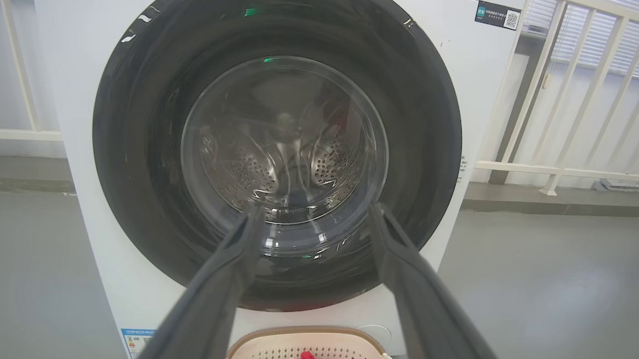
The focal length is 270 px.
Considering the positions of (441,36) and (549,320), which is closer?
(441,36)

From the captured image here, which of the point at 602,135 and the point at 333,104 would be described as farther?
the point at 602,135

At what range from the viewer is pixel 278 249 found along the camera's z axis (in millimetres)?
465

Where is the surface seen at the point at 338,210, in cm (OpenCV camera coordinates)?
(3.4, 5.6, 47.4)

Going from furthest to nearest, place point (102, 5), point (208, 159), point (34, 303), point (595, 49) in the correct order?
point (595, 49)
point (34, 303)
point (208, 159)
point (102, 5)

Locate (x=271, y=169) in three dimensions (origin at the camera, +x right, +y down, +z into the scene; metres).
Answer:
(-0.079, -0.015, 0.445)

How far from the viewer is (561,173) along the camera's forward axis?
5.284 feet

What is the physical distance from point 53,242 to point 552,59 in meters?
2.391

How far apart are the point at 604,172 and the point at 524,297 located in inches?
56.78

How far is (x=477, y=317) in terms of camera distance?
0.785 metres

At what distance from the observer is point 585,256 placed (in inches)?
45.95

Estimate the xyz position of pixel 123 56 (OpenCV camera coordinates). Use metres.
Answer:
(-0.223, -0.140, 0.297)

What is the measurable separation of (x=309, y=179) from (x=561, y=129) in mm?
1828

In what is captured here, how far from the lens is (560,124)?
1532mm

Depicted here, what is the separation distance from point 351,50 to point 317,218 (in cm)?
27.6

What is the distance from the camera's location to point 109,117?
31.2 centimetres

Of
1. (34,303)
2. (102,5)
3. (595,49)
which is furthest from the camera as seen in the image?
(595,49)

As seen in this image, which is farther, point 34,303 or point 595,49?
point 595,49

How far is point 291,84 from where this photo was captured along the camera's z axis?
1.233 feet

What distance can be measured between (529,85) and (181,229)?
1.827 meters

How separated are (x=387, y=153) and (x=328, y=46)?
0.567 feet

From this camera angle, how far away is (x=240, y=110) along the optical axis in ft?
1.289

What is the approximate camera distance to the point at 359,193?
460mm
